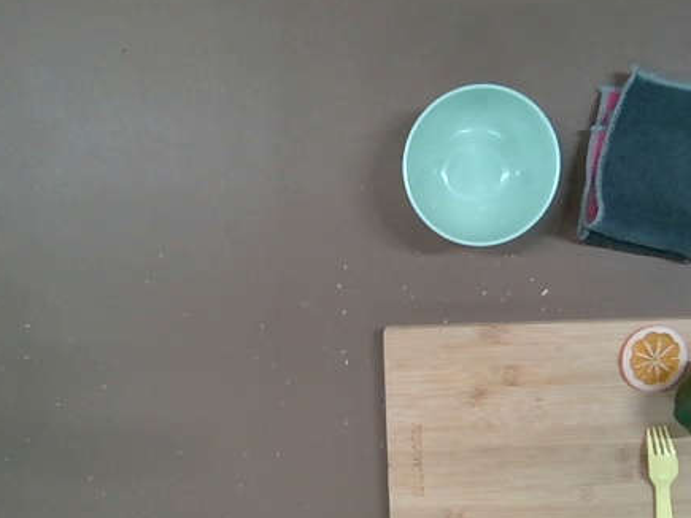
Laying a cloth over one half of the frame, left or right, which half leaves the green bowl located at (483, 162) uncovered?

Left

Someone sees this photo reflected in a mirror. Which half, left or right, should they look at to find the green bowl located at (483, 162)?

Left

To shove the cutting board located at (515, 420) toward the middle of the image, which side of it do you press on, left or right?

Right

